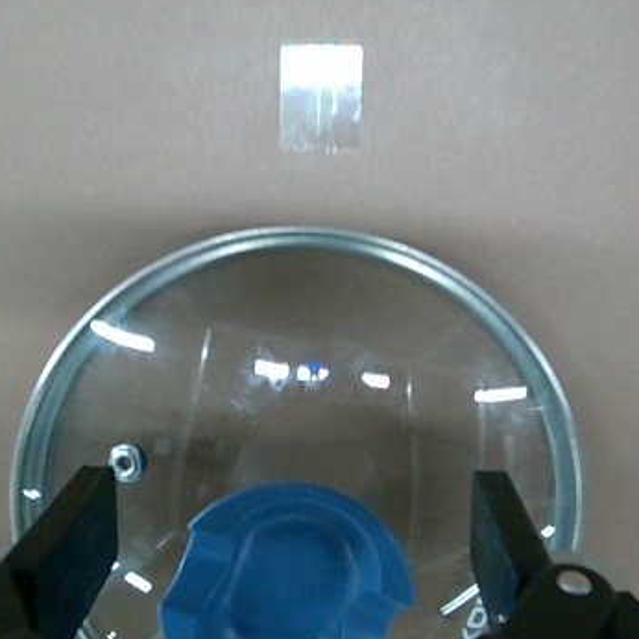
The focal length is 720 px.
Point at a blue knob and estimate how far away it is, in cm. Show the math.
Pixel: (287, 577)
Endpoints: (178, 569), (409, 569)
Apparent size = 409 - 178 = 231 px
Real size ≈ 5.5 cm
Depth = focal length · real size / apparent size = 720 · 5.5 / 231 = 17.1 cm
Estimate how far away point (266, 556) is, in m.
0.17
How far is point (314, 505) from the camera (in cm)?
16.7
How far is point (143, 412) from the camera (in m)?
0.22
